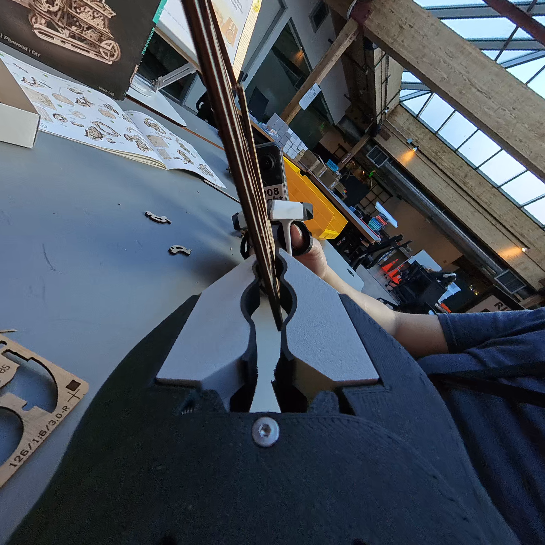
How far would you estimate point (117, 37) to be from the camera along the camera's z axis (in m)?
0.331

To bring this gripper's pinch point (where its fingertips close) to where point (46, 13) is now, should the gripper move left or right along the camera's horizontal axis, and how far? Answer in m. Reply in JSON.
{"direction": "left", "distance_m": 0.272}

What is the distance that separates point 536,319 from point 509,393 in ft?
0.513

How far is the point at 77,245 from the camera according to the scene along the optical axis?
173 millimetres

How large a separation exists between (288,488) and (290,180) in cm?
71.7

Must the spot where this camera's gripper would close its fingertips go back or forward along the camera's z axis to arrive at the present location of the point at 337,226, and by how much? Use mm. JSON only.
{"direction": "forward", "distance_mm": 677}

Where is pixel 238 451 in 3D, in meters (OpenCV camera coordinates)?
(-0.007, 0.037, 0.047)

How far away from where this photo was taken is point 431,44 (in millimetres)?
3449

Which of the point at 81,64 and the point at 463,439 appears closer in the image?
the point at 463,439

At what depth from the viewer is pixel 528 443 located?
223 mm

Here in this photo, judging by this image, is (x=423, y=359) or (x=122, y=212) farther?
(x=423, y=359)

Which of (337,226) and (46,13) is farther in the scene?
(337,226)

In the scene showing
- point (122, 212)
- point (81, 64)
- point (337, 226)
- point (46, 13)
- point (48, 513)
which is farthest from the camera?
point (337, 226)

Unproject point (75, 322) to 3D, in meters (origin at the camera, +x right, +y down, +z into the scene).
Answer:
(-0.121, 0.030, 0.140)

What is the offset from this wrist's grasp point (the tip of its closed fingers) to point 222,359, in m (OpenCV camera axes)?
(-0.015, 0.041, -0.083)

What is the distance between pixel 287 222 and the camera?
20.1cm

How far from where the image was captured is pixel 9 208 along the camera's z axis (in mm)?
157

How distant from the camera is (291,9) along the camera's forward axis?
422.4 cm

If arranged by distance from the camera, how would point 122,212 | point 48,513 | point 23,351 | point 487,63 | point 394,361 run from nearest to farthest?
point 48,513
point 394,361
point 23,351
point 122,212
point 487,63

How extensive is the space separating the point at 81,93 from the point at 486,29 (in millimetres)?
6943

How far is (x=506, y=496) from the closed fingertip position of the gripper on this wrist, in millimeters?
303

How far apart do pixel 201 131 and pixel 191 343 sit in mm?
746

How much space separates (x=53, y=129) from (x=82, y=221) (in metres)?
0.133

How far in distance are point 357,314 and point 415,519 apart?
5.4 cm

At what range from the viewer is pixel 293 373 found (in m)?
0.072

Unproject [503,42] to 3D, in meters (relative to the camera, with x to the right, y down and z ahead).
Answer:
(4.144, -4.129, 4.099)

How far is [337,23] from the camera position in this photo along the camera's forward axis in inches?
195.77
